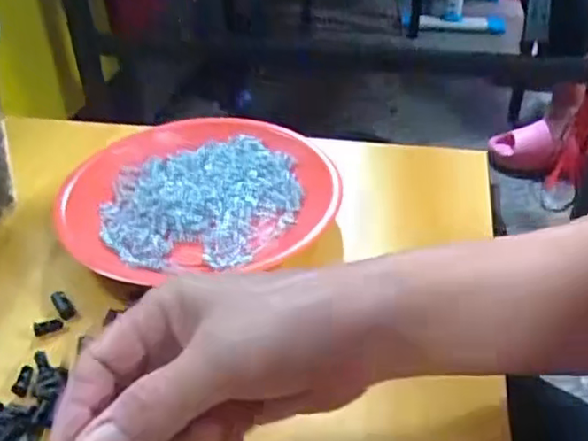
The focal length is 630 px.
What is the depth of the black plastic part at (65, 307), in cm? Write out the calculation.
Opposite edges: (55, 291), (71, 318)
Actual size ≈ 1.9 cm
Size in pixels = √((71 − 55)² + (318 − 291)²) = 31 px
Distance from the camera = focal length × actual size ÷ size in pixels = 630 × 1.9 ÷ 31 = 38.6 cm
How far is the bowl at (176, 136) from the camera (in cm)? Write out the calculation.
Opposite edges: (53, 219), (341, 177)
Actual size ≈ 21.3 cm
Size in pixels = √((341 − 53)² + (219 − 177)²) = 291 px
Distance from the camera = focal length × actual size ÷ size in pixels = 630 × 21.3 ÷ 291 = 46.1 cm
